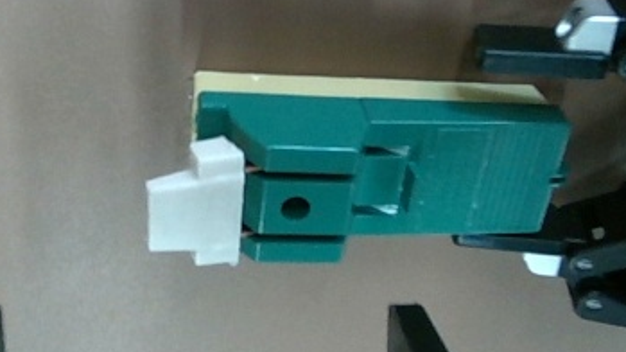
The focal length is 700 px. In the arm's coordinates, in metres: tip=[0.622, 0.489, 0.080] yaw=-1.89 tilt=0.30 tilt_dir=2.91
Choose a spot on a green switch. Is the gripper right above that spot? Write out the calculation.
Green switch: pixel (381, 176)
Going straight down, the gripper lands at: (198, 241)
Error right in the image: about 0.055 m
Error up in the image: about 0.008 m
Image right, in the arm's axes = (cos(yaw), sin(yaw)) = (cos(-1.89), sin(-1.89)) = (-0.314, -0.949)
Image up, in the arm's axes = (-sin(yaw), cos(yaw)) = (0.949, -0.314)
Move = error right * image right + error up * image up = 0.055 * (-0.314, -0.949) + 0.008 * (0.949, -0.314) = (-0.010, -0.055) m
Target = tip + move = (0.622, 0.489) + (-0.010, -0.055) = (0.612, 0.434) m
Length of the move = sqrt((-0.010)^2 + (-0.055)^2) = 0.056 m
Lined up (within 0.02 m)? 0.056 >= 0.02, so no
